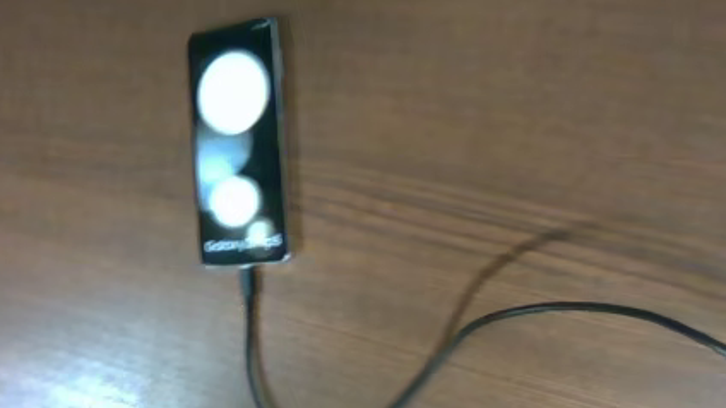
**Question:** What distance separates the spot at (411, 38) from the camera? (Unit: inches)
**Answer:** 14.1 inches.

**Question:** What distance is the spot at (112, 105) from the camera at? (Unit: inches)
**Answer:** 17.5 inches.

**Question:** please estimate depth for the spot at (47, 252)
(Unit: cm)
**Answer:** 45.8 centimetres.

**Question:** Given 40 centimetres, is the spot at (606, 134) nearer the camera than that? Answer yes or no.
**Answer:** Yes.

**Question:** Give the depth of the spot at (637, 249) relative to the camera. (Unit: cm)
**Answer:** 29.8 centimetres.

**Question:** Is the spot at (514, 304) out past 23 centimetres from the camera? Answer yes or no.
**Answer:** Yes.

